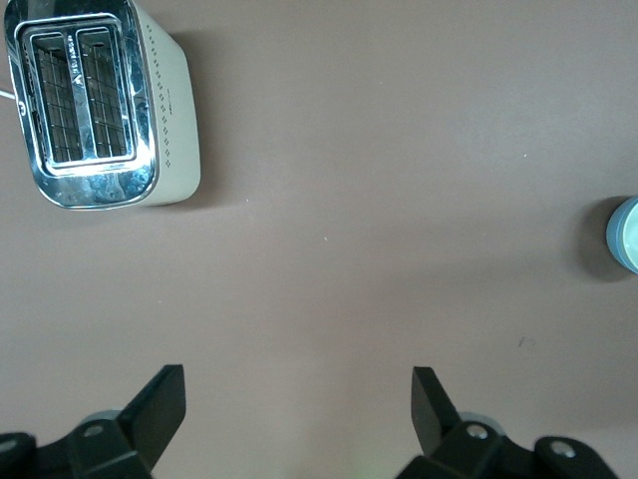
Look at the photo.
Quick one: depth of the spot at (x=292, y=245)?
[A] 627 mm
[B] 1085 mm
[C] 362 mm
A
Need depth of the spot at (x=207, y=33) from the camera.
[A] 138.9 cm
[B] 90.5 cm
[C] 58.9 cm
C
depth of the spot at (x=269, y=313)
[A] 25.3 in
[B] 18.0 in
A
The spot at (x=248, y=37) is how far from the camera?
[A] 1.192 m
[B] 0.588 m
B
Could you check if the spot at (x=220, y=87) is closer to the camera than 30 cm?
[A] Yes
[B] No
B
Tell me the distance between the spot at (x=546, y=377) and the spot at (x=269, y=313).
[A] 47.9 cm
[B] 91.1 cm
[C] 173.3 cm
A
